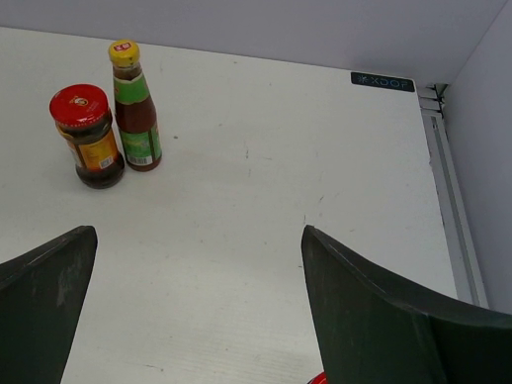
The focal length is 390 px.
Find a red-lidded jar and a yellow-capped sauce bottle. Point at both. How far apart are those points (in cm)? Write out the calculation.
Red-lidded jar: at (80, 111), depth ≈ 43.4 cm
Yellow-capped sauce bottle: at (135, 111), depth ≈ 46.4 cm
Offset across the image ≈ 5.7 cm
Depth offset = 46.4 - 43.4 = 3.0 cm
Distance = √(offset across the image² + depth offset²) = √(5.7² + 3.0²) = 6.4 cm
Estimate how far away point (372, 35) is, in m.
0.639
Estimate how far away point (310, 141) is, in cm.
59.9
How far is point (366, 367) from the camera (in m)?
0.089
